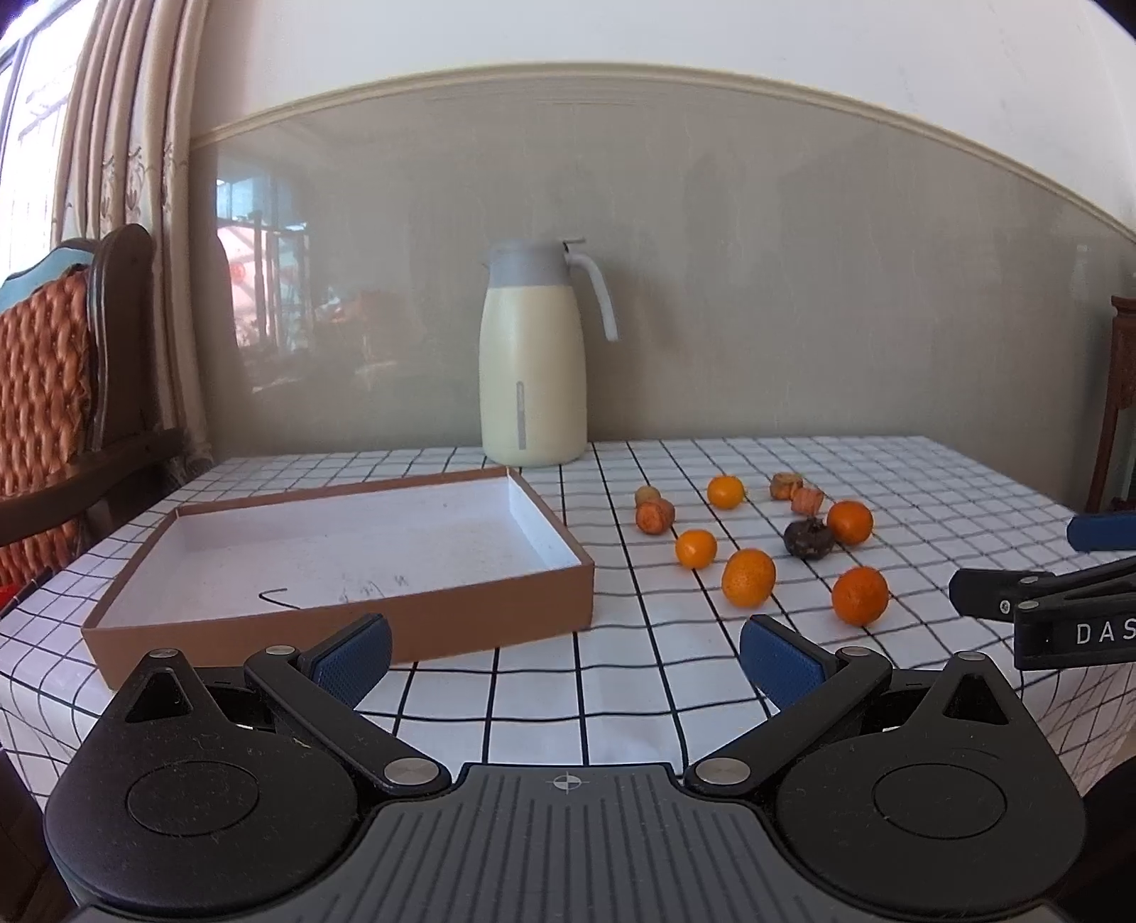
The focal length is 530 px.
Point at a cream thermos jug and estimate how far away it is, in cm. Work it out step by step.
Location: (534, 379)
Edges: (548, 241), (548, 464)
Span in pixels = 464 − 241 = 223 px
True span ≈ 26.4 cm
Distance = focal length × true span / span in pixels = 530 × 26.4 / 223 = 62.7 cm
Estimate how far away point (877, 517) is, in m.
0.47
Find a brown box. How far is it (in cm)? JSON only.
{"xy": [467, 562], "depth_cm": 40.6}
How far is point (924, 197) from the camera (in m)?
0.64
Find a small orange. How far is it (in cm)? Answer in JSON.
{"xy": [861, 591], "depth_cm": 29.3}
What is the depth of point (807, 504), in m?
0.47
